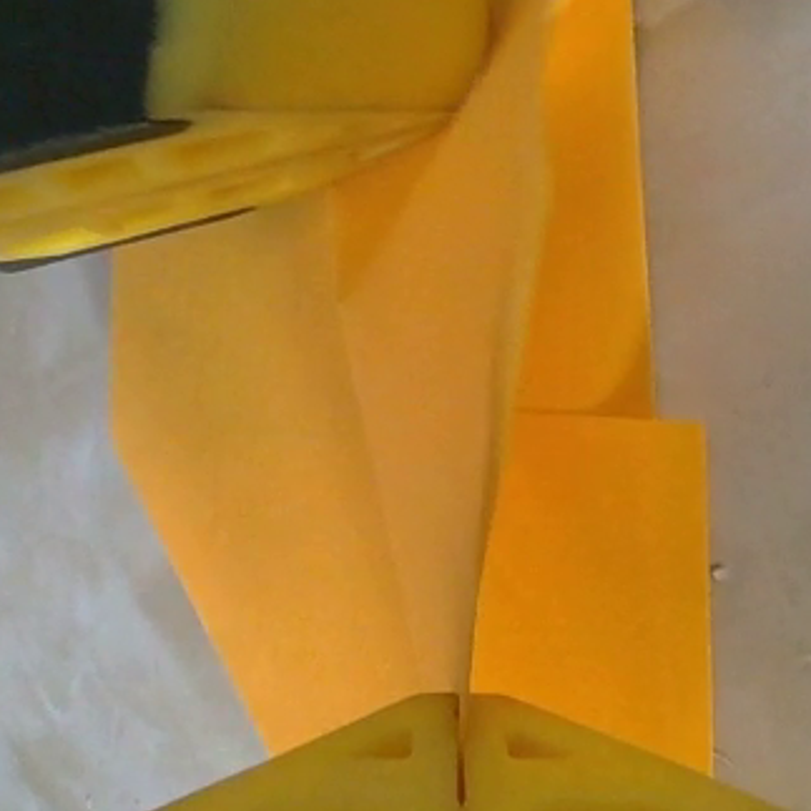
Going 0.08 m along the direction the fingers point: short of the paper seen at (327, 443) still? Answer yes or no. -> no
